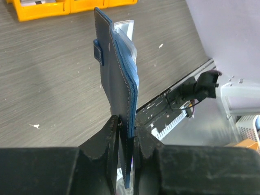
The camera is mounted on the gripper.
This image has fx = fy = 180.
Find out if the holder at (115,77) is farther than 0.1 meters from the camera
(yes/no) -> Yes.
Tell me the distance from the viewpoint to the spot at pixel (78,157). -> 3.9 centimeters.
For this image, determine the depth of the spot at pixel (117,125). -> 12.4 centimeters.
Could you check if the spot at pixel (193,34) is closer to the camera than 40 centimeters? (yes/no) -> No.
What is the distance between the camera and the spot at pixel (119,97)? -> 12.8 centimeters.
